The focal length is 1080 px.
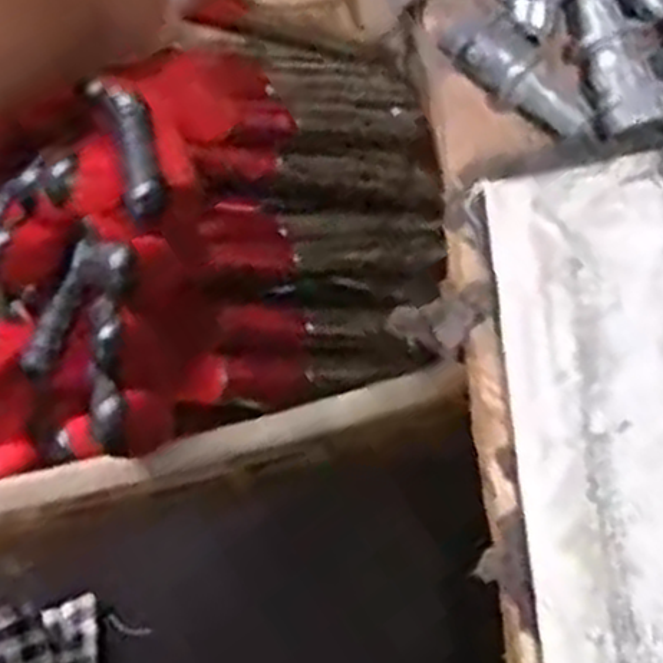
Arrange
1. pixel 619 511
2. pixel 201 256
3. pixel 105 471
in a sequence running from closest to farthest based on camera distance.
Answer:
pixel 619 511 → pixel 105 471 → pixel 201 256

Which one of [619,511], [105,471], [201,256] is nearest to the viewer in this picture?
[619,511]

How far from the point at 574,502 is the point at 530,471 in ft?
0.047

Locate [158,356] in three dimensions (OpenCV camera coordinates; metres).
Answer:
(-0.109, 0.014, 0.709)

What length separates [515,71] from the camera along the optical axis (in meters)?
0.306

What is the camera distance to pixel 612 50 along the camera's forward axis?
12.06 inches

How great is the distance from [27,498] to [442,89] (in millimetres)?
375

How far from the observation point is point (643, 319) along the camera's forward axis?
0.308 metres

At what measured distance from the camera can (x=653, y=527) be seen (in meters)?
0.294

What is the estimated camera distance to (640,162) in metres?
0.311

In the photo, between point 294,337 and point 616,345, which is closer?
point 616,345

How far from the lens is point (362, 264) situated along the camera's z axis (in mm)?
736

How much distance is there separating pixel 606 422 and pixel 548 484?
0.026 m

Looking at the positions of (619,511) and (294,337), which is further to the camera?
(294,337)

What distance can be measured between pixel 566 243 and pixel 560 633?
0.106m

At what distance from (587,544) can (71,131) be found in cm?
46.1

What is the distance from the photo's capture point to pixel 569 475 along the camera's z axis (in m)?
0.291

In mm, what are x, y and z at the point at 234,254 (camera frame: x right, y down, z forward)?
(-64, -52, 728)

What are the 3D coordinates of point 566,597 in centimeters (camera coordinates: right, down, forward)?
(6.1, 6.9, 28.6)

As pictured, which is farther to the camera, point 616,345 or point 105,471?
point 105,471

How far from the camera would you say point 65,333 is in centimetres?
68.3

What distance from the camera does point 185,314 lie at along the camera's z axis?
718mm

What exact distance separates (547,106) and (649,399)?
3.52 inches
